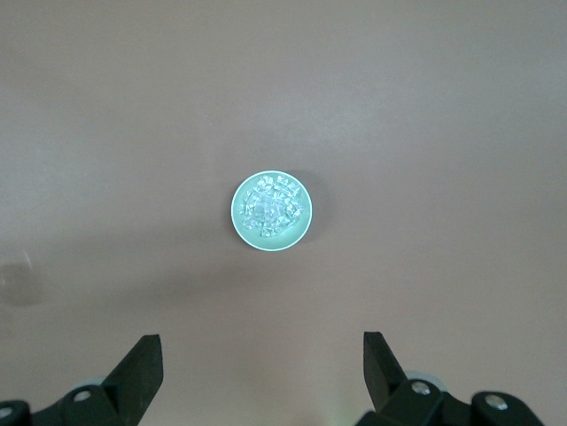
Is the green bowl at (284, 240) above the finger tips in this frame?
yes

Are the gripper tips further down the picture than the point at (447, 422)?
no

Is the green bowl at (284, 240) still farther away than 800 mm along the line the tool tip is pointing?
no

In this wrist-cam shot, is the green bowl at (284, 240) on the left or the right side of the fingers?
right

